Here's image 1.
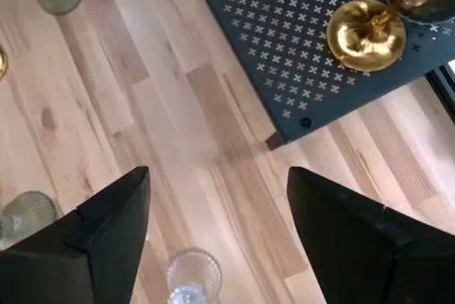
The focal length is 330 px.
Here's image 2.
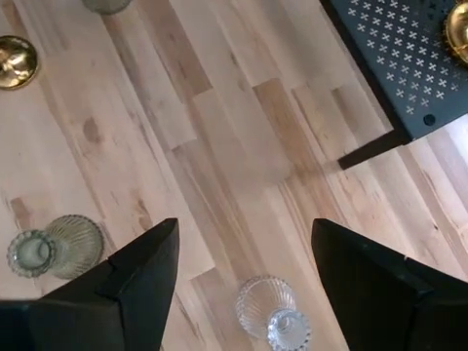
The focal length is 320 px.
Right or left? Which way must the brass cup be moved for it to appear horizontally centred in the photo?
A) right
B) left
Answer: A)
